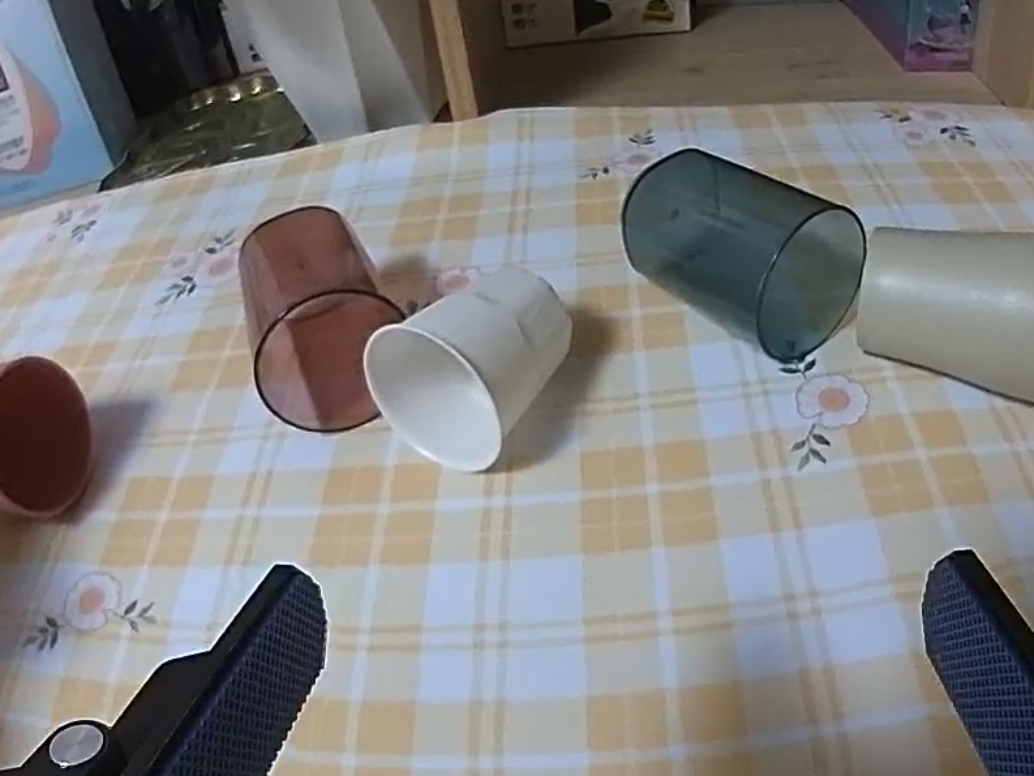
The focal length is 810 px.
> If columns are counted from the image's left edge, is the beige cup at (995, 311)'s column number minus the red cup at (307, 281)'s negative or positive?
positive
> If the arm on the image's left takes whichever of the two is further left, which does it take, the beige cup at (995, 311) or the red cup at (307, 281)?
the red cup
